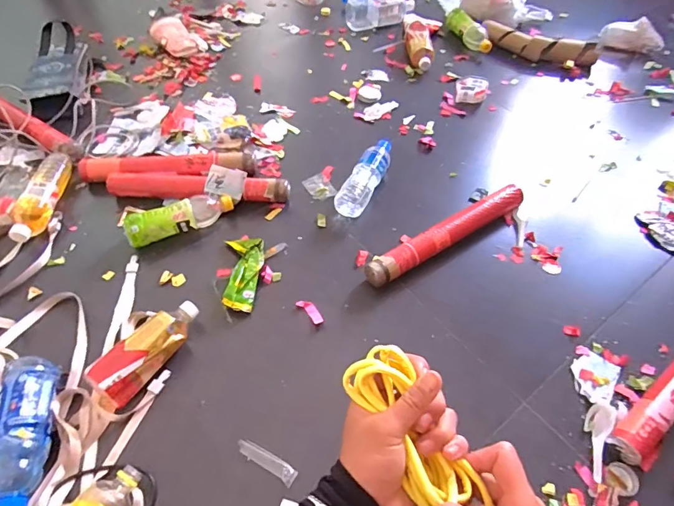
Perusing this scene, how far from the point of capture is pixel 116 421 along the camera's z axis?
65.0 cm

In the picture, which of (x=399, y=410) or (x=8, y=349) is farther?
(x=8, y=349)

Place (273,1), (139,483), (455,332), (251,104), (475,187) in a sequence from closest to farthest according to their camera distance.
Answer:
(139,483)
(455,332)
(475,187)
(251,104)
(273,1)

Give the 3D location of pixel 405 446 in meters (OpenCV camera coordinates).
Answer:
(0.046, 0.130, 0.297)

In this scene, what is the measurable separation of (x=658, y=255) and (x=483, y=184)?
346 millimetres

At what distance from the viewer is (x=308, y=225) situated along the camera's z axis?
34.74 inches

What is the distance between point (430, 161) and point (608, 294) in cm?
44.5

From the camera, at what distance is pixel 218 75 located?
3.952ft

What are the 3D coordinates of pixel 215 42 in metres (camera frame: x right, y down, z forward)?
(-0.356, -0.620, 1.304)

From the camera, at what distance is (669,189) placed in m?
0.92

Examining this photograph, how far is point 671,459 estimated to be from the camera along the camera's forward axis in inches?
24.42

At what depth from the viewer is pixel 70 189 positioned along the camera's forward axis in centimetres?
94.2

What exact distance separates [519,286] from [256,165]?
0.58 meters

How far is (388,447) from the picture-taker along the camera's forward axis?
288 millimetres

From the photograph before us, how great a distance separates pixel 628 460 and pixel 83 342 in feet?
2.72

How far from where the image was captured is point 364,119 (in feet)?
3.53

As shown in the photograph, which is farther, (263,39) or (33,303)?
(263,39)

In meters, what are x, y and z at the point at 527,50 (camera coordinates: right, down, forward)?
(0.516, -0.548, 1.202)

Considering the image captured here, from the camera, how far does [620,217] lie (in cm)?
88.3

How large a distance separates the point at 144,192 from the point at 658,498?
3.281 ft

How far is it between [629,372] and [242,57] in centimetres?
118.2

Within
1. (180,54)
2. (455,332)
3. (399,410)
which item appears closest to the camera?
(399,410)

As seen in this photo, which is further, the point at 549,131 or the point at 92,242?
the point at 549,131
